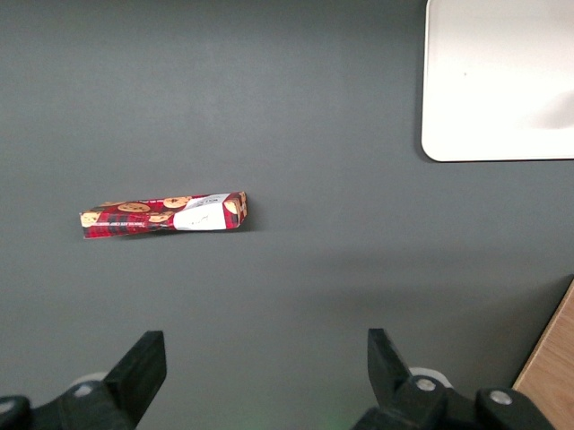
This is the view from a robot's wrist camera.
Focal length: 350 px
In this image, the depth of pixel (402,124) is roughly 564 millimetres.
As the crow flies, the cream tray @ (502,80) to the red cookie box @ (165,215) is 571 millimetres.
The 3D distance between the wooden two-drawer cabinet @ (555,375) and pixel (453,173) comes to 369 millimetres.
